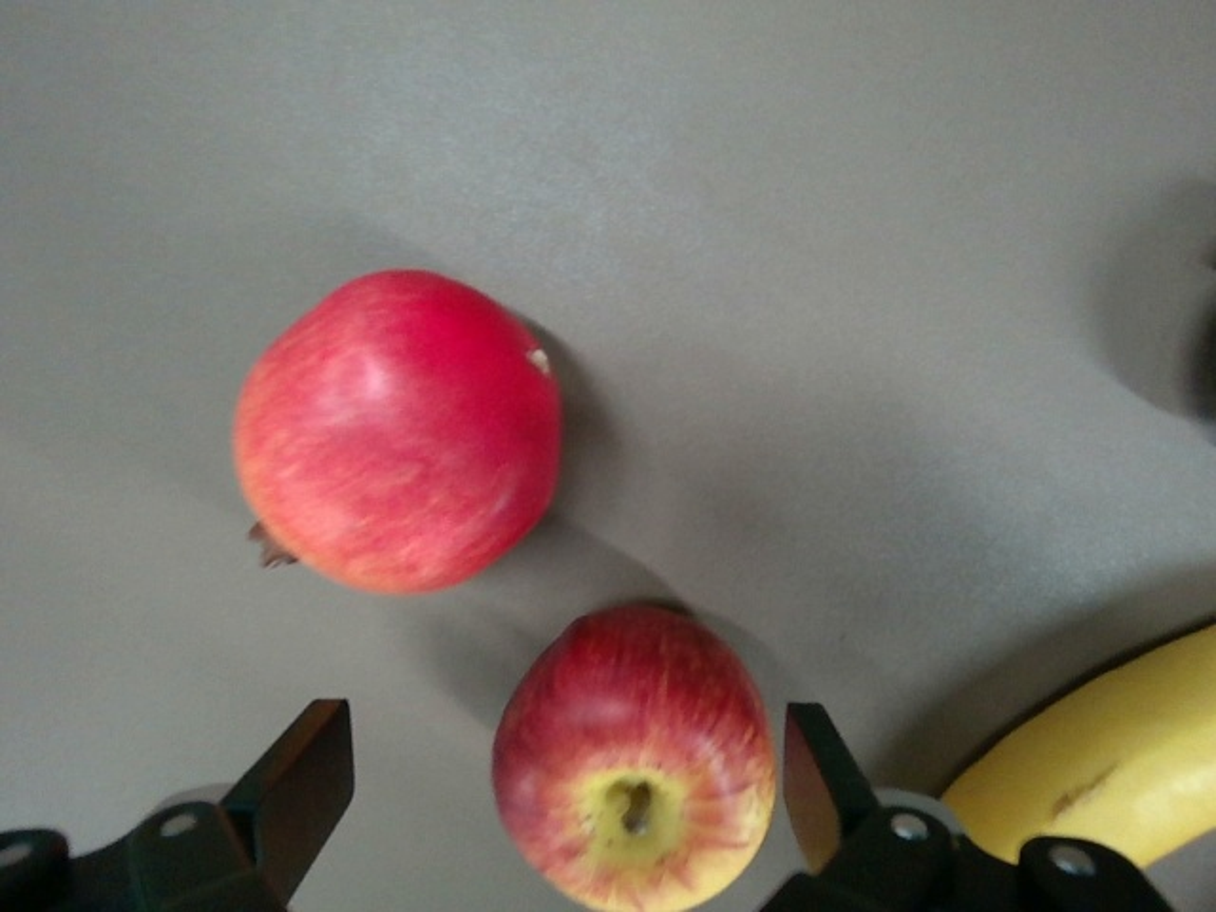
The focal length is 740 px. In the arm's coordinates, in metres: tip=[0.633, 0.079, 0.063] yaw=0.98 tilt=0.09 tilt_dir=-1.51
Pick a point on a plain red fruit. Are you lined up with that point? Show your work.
Plain red fruit: at (399, 432)
Where the gripper would land: (570, 733)
Error right in the image ≈ -0.032 m
Error up in the image ≈ 0.071 m
Image right, in the arm's axes = (cos(yaw), sin(yaw)) = (cos(0.98), sin(0.98)) = (0.557, 0.830)
Image up, in the arm's axes = (-sin(yaw), cos(yaw)) = (-0.830, 0.557)
Move = error right × image right + error up × image up = -0.032 × (0.557, 0.830) + 0.071 × (-0.830, 0.557) = (-0.077, 0.013) m
Target = tip + move = (0.633, 0.079) + (-0.077, 0.013) = (0.556, 0.092) m
Length of the move = √((-0.077)² + 0.013²) = 0.078 m
Lined up (within 0.02 m)? 0.078 ≥ 0.02, so no
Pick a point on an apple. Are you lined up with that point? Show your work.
Apple: at (635, 781)
Where the gripper would land: (570, 733)
Error right in the image ≈ 0.015 m
Error up in the image ≈ -0.013 m
Image right, in the arm's axes = (cos(yaw), sin(yaw)) = (cos(0.98), sin(0.98)) = (0.557, 0.830)
Image up, in the arm's axes = (-sin(yaw), cos(yaw)) = (-0.830, 0.557)
Move = error right × image right + error up × image up = 0.015 × (0.557, 0.830) + (-0.013) × (-0.830, 0.557) = (0.019, 0.005) m
Target = tip + move = (0.633, 0.079) + (0.019, 0.005) = (0.652, 0.084) m
Length of the move = √(0.019² + 0.005²) = 0.01965 m
Lined up (within 0.02 m)? 0.01965 < 0.02, so yes
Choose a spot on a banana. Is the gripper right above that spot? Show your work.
Banana: at (1093, 768)
Where the gripper would land: (570, 733)
Error right in the image ≈ 0.134 m
Error up in the image ≈ -0.023 m
Image right, in the arm's axes = (cos(yaw), sin(yaw)) = (cos(0.98), sin(0.98)) = (0.557, 0.830)
Image up, in the arm's axes = (-sin(yaw), cos(yaw)) = (-0.830, 0.557)
Move = error right × image right + error up × image up = 0.134 × (0.557, 0.830) + (-0.023) × (-0.830, 0.557) = (0.094, 0.098) m
Target = tip + move = (0.633, 0.079) + (0.094, 0.098) = (0.727, 0.177) m
Length of the move = √(0.094² + 0.098²) = 0.136 m
Lined up (within 0.02 m)? 0.136 ≥ 0.02, so no
